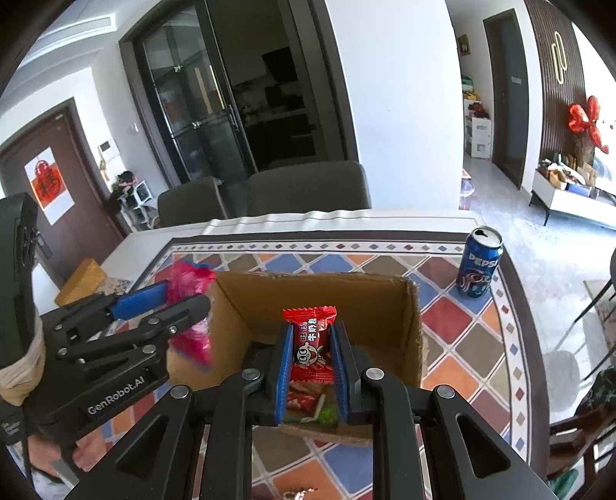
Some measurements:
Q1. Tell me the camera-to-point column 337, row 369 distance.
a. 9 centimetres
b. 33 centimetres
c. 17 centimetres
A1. a

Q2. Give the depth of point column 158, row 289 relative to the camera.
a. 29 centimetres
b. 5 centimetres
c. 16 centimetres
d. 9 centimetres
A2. c

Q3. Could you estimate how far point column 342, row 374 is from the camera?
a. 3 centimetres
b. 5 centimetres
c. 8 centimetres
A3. c

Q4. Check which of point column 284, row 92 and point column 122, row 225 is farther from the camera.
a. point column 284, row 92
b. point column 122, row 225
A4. a

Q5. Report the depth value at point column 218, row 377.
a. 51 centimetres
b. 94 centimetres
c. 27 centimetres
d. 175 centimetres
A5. c

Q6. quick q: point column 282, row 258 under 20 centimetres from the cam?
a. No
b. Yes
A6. a

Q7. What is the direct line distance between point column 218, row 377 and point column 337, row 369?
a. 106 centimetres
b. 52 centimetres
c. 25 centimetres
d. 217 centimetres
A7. c

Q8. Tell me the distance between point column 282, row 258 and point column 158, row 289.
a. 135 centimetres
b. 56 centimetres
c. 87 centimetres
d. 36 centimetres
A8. d

